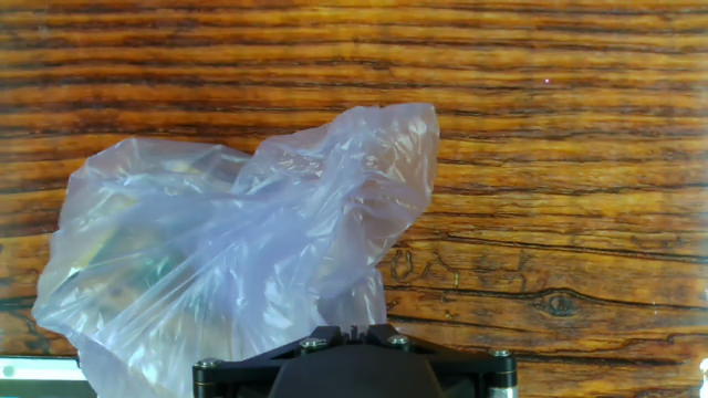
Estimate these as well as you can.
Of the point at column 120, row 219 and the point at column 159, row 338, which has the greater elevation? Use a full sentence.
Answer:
The one that's higher is the point at column 159, row 338.
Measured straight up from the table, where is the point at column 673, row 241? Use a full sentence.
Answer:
The point at column 673, row 241 is 0.0 centimeters above the table.
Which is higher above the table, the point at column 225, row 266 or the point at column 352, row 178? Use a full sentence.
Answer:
The one that's higher is the point at column 352, row 178.
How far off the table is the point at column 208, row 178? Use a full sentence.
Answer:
Relative to the table, the height of the point at column 208, row 178 is 4.9 centimeters.
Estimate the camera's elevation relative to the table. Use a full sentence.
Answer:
The lens's height over the table is 42.7 centimeters.
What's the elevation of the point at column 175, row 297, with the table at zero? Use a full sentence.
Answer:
Relative to the table, the height of the point at column 175, row 297 is 11.9 centimeters.
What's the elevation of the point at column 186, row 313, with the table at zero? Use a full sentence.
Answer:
Relative to the table, the height of the point at column 186, row 313 is 12.4 centimeters.
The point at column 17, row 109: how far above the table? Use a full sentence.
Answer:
Measured up from the table, the point at column 17, row 109 is at 0.0 centimeters.
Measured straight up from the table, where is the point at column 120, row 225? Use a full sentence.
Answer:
The point at column 120, row 225 is 9.3 centimeters above the table.
